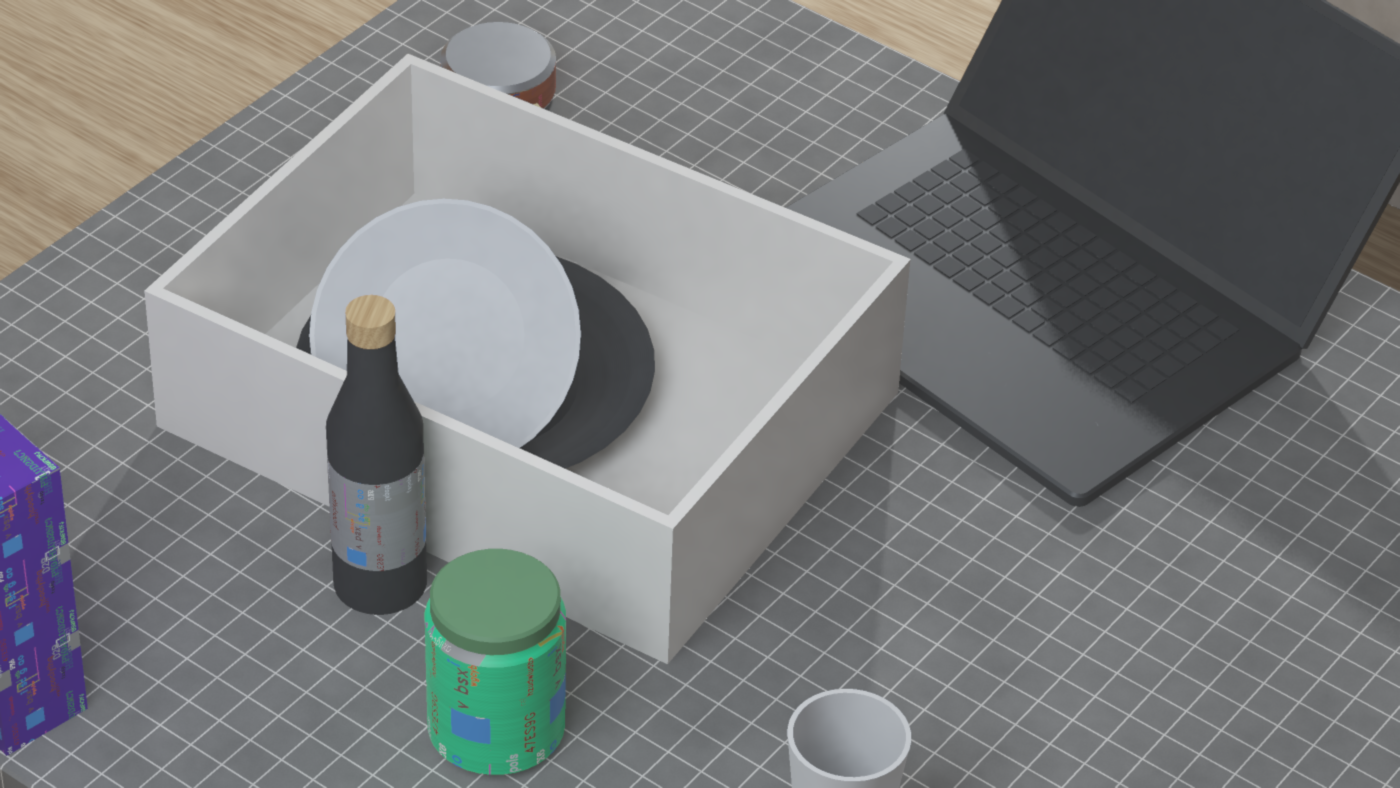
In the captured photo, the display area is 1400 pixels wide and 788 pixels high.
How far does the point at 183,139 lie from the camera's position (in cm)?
370.8

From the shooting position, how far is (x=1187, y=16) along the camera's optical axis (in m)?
2.64

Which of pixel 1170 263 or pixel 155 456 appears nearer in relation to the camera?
pixel 155 456

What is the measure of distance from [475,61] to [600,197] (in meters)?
0.22

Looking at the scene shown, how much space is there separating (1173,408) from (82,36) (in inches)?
65.00

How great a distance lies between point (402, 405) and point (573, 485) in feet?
0.38

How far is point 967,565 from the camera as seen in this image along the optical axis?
2429 millimetres

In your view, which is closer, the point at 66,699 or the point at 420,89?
the point at 66,699

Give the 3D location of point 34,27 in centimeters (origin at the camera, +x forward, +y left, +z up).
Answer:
(383.3, 68.1, 37.5)

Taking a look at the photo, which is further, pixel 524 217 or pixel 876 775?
pixel 524 217

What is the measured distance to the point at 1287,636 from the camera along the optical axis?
2391 mm

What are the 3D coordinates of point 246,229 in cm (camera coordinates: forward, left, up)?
(248.8, 30.1, 10.9)

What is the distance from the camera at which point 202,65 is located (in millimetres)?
3796

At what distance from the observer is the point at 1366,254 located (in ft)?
11.93

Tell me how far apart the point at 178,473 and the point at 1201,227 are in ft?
2.40

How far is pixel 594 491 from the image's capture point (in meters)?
2.30

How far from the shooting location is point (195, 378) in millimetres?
2445

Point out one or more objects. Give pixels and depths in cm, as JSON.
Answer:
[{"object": "jar", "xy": [495, 661], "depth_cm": 221.1}, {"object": "plate", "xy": [461, 313], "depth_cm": 246.9}]
